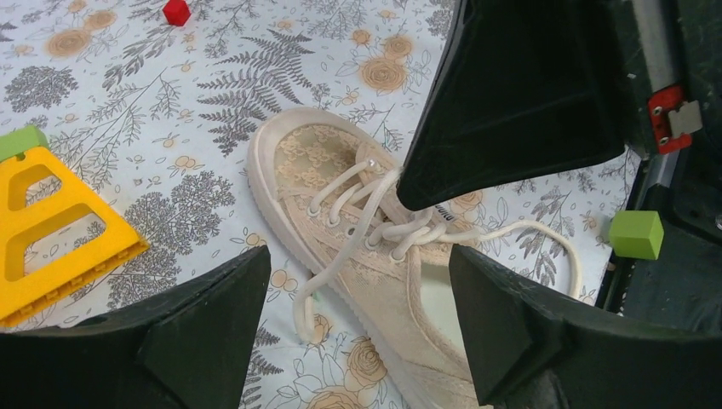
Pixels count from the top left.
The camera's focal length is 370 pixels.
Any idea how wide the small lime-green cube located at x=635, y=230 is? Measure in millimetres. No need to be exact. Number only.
36

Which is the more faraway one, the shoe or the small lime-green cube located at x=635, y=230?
small lime-green cube

